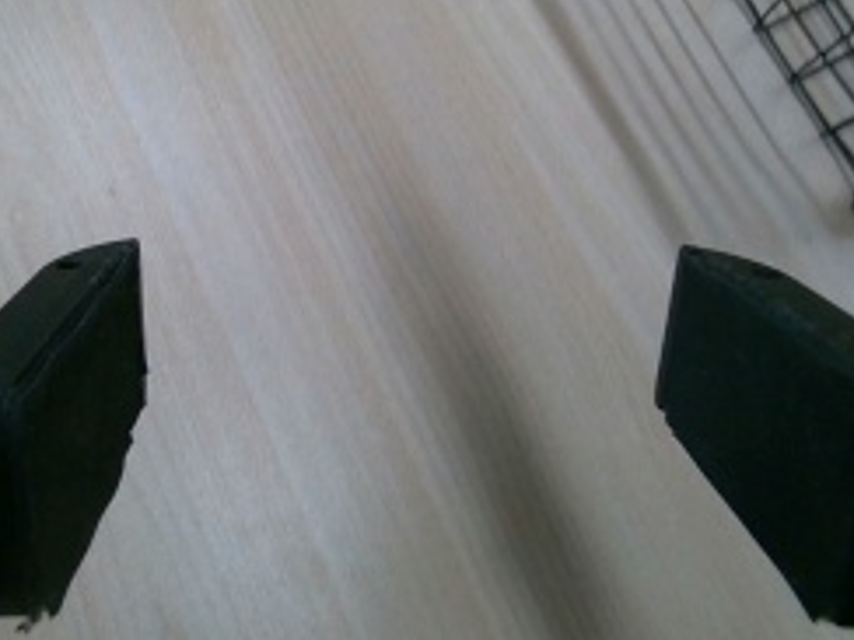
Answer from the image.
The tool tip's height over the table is 6cm.
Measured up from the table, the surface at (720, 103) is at 0cm.
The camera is 17cm above the table.
